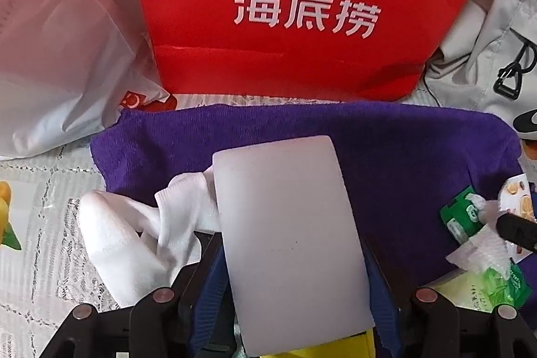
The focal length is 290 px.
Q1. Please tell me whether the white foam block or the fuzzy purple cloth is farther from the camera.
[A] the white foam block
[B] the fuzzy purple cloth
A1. B

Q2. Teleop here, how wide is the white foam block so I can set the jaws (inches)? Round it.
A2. 2 in

